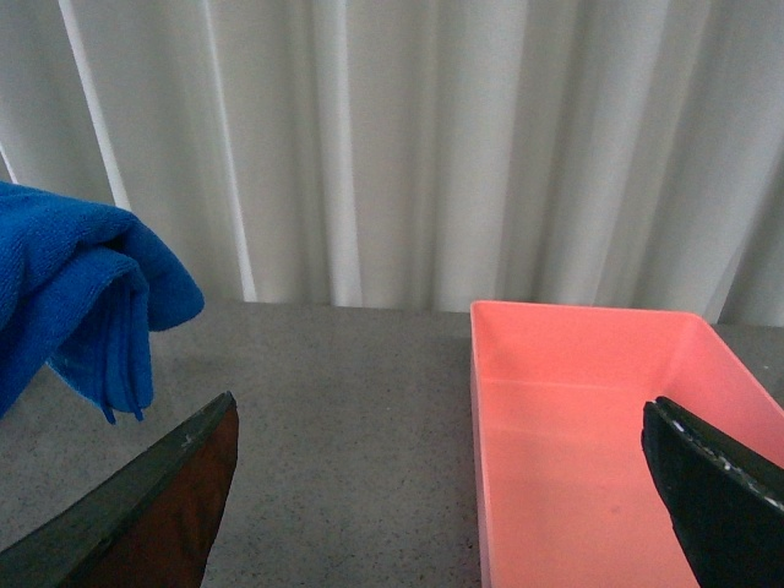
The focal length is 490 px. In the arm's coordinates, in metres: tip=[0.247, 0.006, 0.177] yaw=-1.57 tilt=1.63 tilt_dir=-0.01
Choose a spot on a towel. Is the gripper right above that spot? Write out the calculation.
Towel: at (91, 281)
Spot straight below the gripper: below the picture
Offset right in the picture ~ -0.171 m
Offset up in the picture ~ 0.159 m
Picture right, in the arm's axes = (cos(yaw), sin(yaw)) = (cos(-1.57), sin(-1.57)) = (0.001, -1.000)
Picture up, in the arm's axes = (-sin(yaw), cos(yaw)) = (1.000, 0.001)
Move = offset right * picture right + offset up * picture up = -0.171 * (0.001, -1.000) + 0.159 * (1.000, 0.001) = (0.159, 0.171) m
New position = tip + move = (0.247, 0.006) + (0.159, 0.171) = (0.406, 0.177) m
Distance to move = sqrt(0.159**2 + 0.171**2) = 0.233 m
Lined up (within 0.02 m)? 0.233 >= 0.02, so no
